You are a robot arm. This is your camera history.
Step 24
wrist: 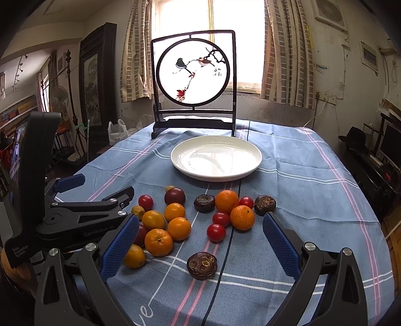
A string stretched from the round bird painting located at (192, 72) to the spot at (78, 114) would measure 195.0 centimetres.
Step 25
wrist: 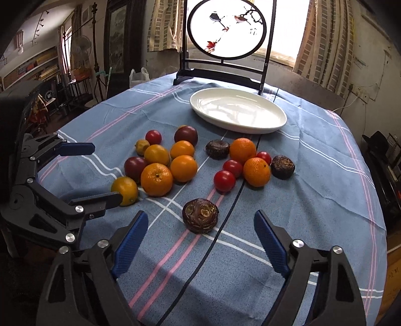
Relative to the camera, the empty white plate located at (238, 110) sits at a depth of 39.0 centimetres.
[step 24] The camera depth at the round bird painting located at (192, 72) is 52.5 centimetres.
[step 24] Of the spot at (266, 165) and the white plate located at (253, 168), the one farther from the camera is the spot at (266, 165).
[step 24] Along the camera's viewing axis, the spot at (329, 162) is 40.1 centimetres out.
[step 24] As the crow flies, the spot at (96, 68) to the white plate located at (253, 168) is 183.7 centimetres.
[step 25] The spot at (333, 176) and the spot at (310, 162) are 7.1 centimetres apart.
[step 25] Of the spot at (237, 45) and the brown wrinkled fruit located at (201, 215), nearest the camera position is the brown wrinkled fruit located at (201, 215).
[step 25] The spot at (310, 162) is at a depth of 27.5 centimetres.
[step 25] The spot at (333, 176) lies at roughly 24.8 centimetres from the camera.
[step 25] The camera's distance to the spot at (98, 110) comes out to 38.4 centimetres.
